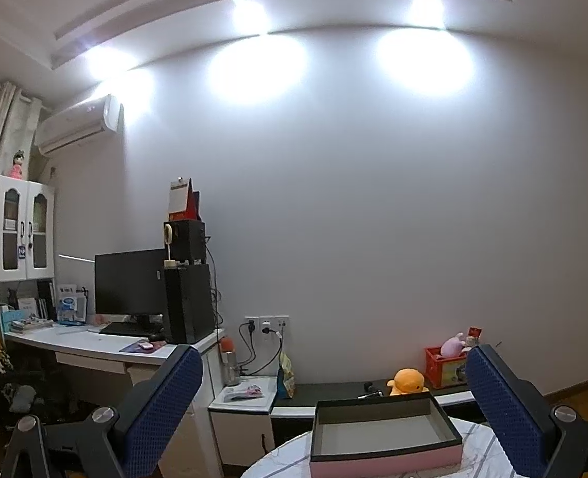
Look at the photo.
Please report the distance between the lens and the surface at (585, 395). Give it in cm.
126
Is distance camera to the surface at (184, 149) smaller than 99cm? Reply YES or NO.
NO
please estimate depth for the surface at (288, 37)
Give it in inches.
69
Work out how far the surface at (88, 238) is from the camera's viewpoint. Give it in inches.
73
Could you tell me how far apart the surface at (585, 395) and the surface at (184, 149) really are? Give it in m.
3.10
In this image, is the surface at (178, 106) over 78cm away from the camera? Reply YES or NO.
YES
